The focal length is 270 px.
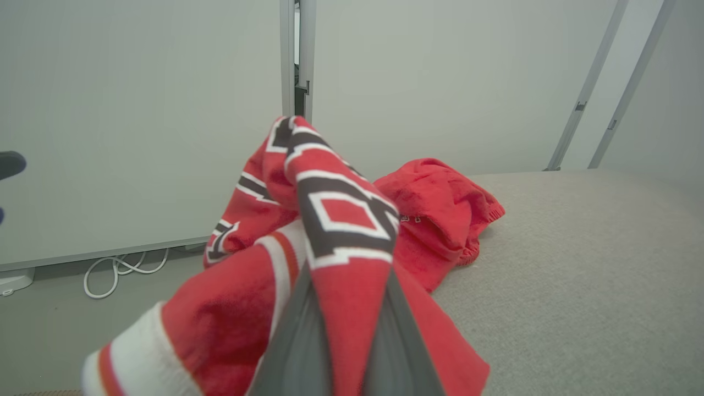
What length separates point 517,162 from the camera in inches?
42.16

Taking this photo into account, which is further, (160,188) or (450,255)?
(160,188)

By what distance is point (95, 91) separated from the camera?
518mm

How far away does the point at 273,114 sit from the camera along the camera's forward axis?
66.6 centimetres

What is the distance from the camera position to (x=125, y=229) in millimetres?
666

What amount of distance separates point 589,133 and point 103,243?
167.6cm

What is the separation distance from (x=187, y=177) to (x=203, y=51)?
11.66 inches

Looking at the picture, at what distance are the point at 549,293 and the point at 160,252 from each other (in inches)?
36.70

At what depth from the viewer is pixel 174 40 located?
0.529 metres

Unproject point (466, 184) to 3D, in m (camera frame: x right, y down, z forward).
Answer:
(0.122, -0.011, 0.282)

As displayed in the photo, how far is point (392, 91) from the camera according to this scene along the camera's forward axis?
742 millimetres

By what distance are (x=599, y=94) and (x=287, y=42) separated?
116.7 centimetres

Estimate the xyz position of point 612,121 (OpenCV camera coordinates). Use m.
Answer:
(0.991, -0.277, 0.969)

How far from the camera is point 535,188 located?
50.6 cm

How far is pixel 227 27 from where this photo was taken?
0.551 meters

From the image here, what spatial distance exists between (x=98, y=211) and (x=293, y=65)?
586 mm

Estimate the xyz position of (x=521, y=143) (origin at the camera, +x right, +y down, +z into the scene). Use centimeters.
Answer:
(66.1, -19.7, 102.2)

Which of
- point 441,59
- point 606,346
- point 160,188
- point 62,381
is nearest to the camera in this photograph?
point 606,346

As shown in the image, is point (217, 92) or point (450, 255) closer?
point (450, 255)

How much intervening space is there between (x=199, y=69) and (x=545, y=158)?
1284mm

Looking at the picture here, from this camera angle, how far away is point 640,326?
0.786 ft

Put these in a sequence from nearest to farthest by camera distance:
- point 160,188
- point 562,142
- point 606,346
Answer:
1. point 606,346
2. point 160,188
3. point 562,142

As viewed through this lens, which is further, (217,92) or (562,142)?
(562,142)
